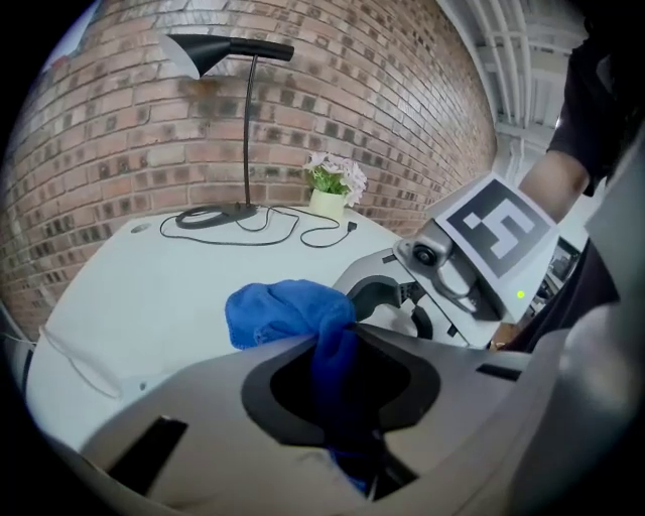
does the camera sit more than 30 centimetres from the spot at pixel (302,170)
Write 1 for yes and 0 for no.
1

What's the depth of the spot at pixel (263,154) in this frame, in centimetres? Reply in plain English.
Seen from the camera, the spot at pixel (263,154) lies at a depth of 38.6 centimetres.

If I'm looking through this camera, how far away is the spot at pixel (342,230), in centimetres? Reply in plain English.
The camera sees the spot at pixel (342,230) at a depth of 40.7 centimetres.

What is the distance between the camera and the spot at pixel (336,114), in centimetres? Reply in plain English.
The spot at pixel (336,114) sits 41.7 centimetres from the camera.

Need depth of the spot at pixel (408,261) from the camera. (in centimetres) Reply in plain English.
The spot at pixel (408,261) sits 11.7 centimetres from the camera.

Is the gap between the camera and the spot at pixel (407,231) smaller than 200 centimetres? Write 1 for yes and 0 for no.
1

